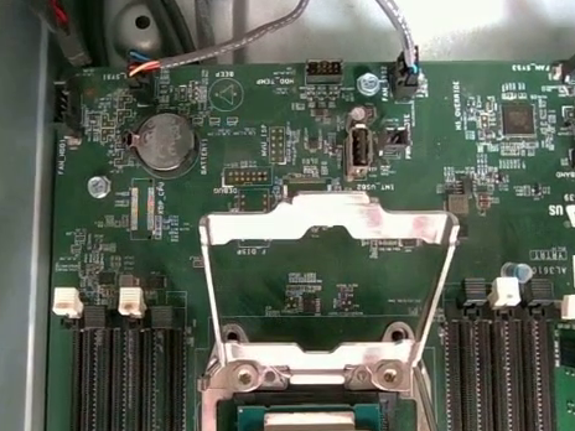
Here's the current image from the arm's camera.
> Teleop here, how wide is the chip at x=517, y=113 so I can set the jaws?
About 1.1 cm.
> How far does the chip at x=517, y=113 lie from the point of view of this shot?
About 17.0 cm.
